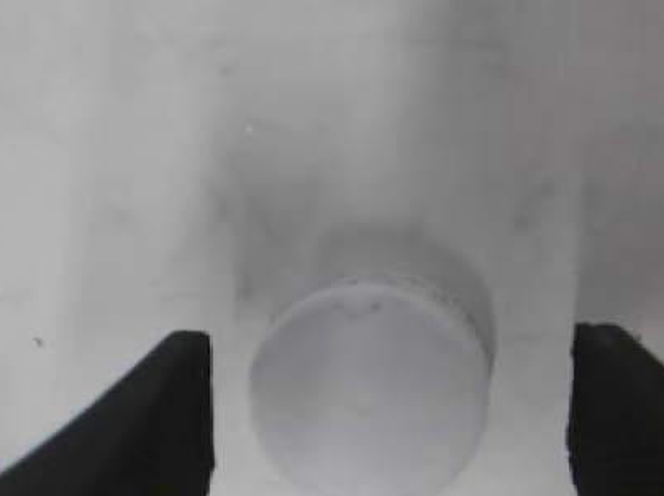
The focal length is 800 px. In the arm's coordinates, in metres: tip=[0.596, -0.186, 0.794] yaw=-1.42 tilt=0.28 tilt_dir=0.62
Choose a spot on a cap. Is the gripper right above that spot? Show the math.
Cap: at (371, 387)
Where the gripper would land: (402, 354)
Gap right in the image ≈ -0.006 m
Gap up in the image ≈ -0.005 m
Image right, in the arm's axes = (cos(yaw), sin(yaw)) = (cos(-1.42), sin(-1.42)) = (0.150, -0.989)
Image up, in the arm's axes = (-sin(yaw), cos(yaw)) = (0.989, 0.150)
Move = gap right · image right + gap up · image up = -0.006 · (0.150, -0.989) + (-0.005) · (0.989, 0.150) = (-0.006, 0.005) m
New position = tip + move = (0.596, -0.186) + (-0.006, 0.005) = (0.590, -0.181) m
Length of the move = √((-0.006)² + 0.005²) = 0.008 m
Lined up (within 0.02 m)? 0.008 < 0.02, so yes
